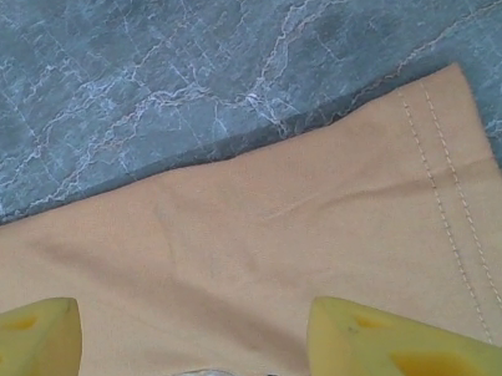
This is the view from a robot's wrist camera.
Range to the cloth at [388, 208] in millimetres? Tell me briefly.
Somewhere near 156 millimeters.
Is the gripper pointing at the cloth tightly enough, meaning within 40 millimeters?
No
